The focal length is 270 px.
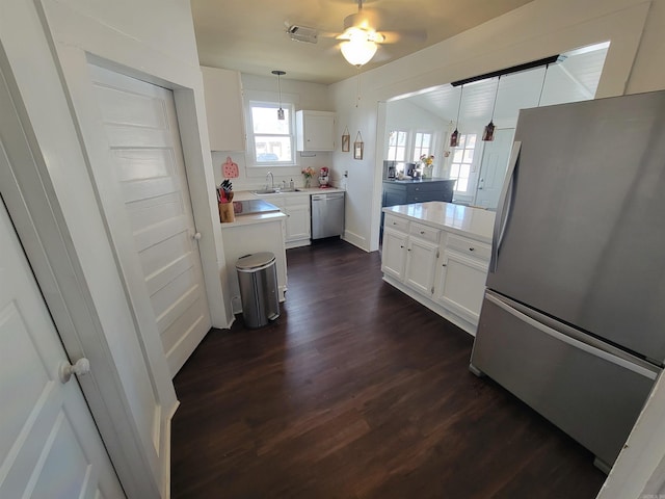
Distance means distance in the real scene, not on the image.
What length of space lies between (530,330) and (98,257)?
7.11 feet

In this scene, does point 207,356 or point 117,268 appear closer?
point 117,268

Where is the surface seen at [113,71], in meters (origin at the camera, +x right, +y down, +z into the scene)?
(-1.11, -0.91, 1.39)

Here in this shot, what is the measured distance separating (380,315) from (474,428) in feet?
4.00

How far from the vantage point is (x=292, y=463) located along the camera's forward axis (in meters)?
1.43

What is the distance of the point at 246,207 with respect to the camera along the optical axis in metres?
3.28

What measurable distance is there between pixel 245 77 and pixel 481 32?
127 inches

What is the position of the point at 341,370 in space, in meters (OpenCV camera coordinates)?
(0.07, 0.90, 2.04)

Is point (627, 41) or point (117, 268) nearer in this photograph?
point (117, 268)

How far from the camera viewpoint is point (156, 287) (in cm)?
173

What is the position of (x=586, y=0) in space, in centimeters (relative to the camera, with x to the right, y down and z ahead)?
(164, -161, 177)

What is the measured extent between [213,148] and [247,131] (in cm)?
189

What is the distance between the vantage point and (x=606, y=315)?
1301 millimetres

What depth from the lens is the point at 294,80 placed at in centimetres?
446

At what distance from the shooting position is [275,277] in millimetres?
2559

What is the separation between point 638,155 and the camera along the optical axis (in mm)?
1143

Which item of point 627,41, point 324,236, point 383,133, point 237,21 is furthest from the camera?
point 324,236

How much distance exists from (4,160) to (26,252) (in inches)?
9.8

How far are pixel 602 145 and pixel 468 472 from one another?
170 centimetres

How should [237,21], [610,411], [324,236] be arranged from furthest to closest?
1. [324,236]
2. [237,21]
3. [610,411]

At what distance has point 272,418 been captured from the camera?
1.67m

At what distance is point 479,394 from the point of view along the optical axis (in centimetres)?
185

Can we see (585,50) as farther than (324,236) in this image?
No
